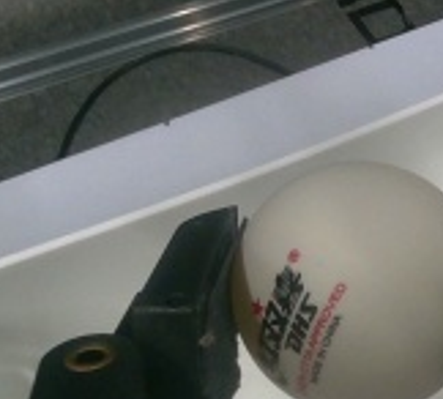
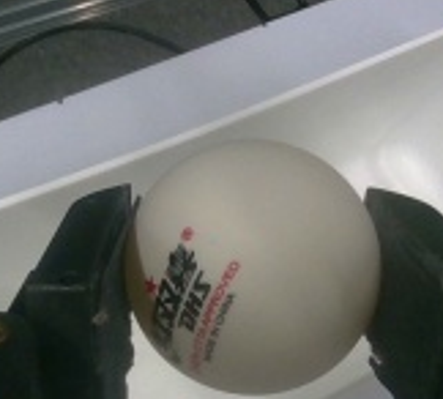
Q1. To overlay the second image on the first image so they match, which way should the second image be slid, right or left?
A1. Right.

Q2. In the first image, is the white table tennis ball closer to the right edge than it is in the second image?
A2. Yes.

